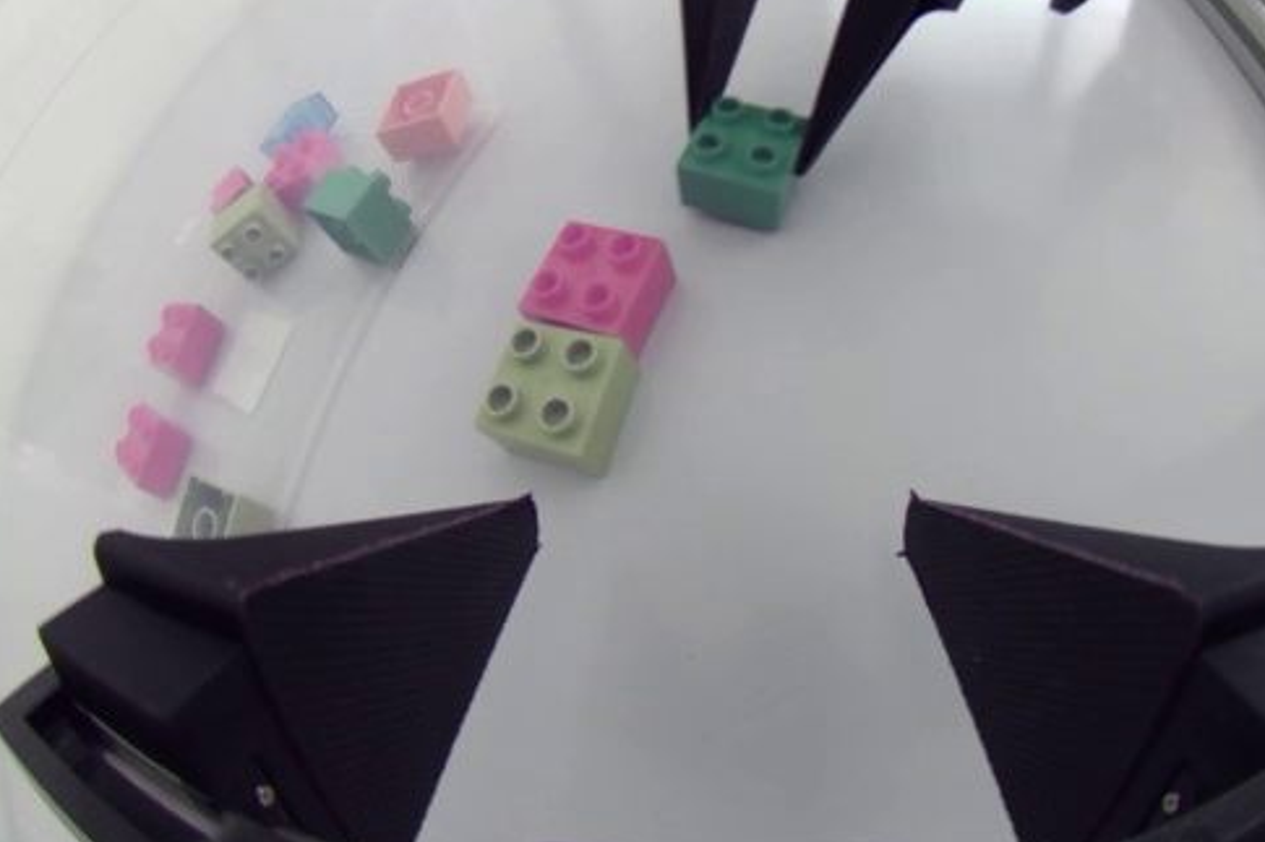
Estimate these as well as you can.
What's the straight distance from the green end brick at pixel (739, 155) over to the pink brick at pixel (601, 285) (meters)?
About 0.056 meters.
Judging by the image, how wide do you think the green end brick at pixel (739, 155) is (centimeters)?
Approximately 3.1 centimeters.
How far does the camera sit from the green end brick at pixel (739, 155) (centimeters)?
16.4 centimeters or so.
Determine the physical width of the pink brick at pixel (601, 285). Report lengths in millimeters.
About 35 millimeters across.
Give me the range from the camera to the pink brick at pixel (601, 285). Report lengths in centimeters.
Somewhere near 15.0 centimeters.
